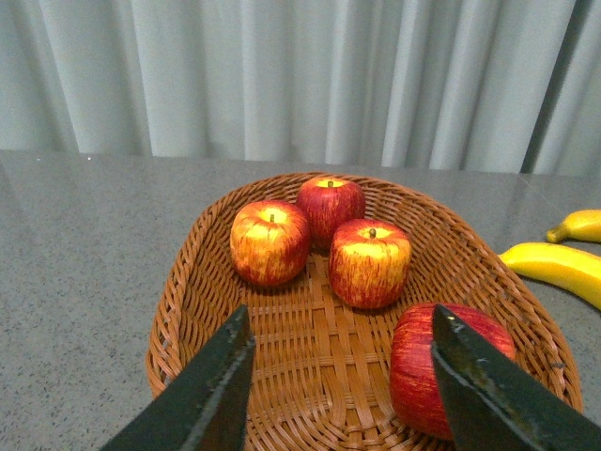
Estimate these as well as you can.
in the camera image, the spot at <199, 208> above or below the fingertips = Above
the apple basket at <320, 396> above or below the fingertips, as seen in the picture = Below
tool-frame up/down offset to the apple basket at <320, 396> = Down by 14cm
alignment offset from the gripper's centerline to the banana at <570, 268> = Right by 24cm and down by 13cm
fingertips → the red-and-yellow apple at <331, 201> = 24cm
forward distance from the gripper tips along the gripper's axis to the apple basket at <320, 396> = 7cm
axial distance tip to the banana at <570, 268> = 20cm
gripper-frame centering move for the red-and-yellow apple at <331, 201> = Right by 2cm and down by 8cm
